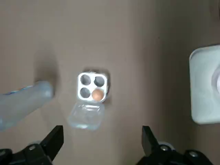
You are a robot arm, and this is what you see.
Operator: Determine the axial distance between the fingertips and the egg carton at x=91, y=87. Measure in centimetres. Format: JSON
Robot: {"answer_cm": 31.7}
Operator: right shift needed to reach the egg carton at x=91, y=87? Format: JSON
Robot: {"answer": false}
